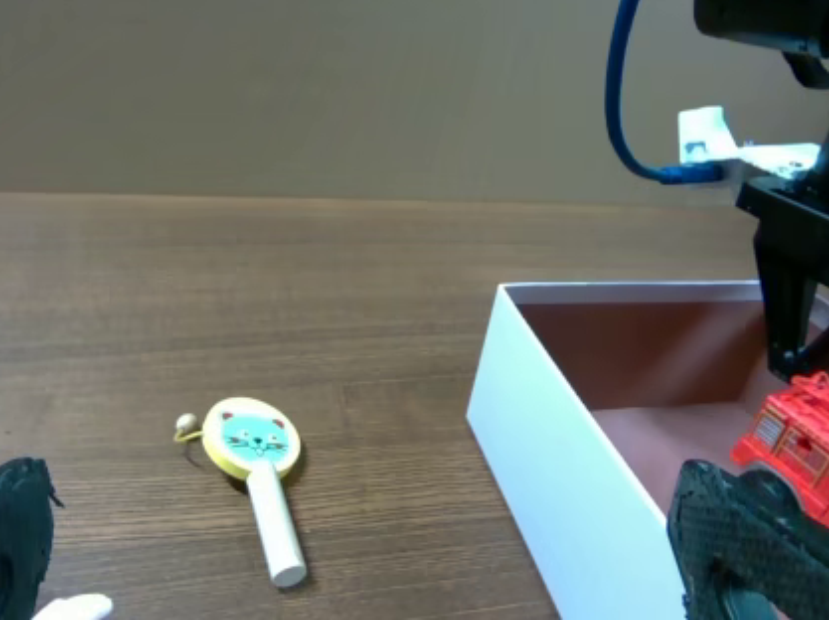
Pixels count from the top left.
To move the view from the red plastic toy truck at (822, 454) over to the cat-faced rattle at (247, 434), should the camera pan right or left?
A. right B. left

B

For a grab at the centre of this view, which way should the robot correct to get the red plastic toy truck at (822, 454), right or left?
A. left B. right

B

